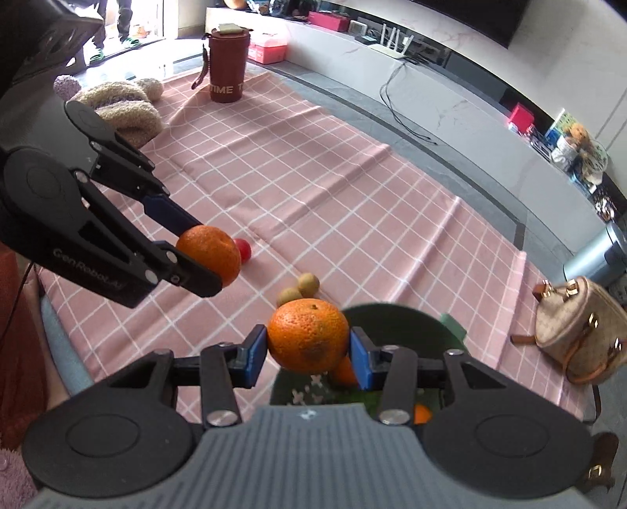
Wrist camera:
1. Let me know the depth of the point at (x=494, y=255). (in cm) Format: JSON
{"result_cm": 42.7}
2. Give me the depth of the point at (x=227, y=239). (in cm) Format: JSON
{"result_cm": 17.3}
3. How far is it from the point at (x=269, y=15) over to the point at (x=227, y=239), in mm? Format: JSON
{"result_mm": 2205}
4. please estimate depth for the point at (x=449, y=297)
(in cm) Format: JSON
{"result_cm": 36.1}
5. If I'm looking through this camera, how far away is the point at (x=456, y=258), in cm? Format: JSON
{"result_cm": 40.2}
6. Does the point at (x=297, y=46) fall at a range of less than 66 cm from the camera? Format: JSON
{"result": false}
